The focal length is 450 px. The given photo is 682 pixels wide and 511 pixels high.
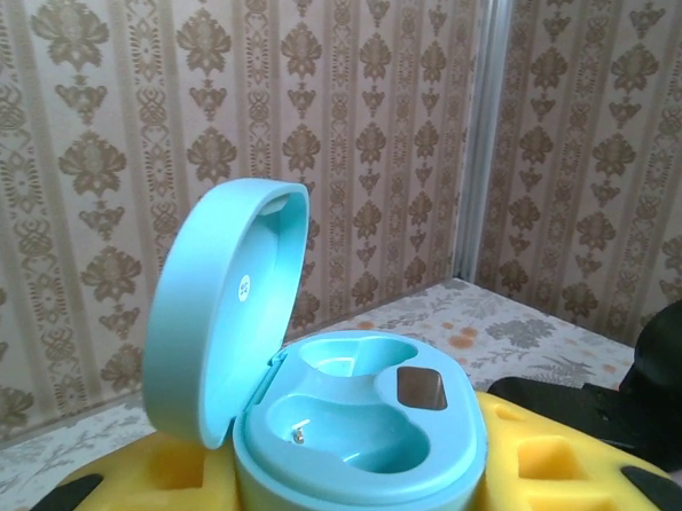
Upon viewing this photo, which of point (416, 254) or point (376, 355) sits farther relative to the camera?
point (416, 254)

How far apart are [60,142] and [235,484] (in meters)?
0.535

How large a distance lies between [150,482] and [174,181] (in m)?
0.558

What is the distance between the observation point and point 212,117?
0.579m

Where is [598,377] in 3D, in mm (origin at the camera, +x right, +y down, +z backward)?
(377, 179, -639)

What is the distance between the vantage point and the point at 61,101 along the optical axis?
47.5cm

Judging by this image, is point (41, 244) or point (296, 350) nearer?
point (296, 350)

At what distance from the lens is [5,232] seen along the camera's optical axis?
0.477m

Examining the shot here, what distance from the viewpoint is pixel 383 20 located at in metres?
0.703

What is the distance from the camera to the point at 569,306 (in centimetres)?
85.3

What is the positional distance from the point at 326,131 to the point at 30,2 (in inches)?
15.10

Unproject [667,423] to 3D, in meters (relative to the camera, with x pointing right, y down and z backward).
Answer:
(0.152, 0.078, -0.202)

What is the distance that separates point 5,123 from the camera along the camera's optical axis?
1.482 feet

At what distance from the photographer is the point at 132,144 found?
53.0 centimetres

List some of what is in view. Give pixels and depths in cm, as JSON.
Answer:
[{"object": "case", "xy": [359, 441], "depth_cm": 6.8}]

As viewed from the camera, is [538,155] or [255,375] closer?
[255,375]

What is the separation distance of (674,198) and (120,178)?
79.8 centimetres

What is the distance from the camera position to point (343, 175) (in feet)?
2.442
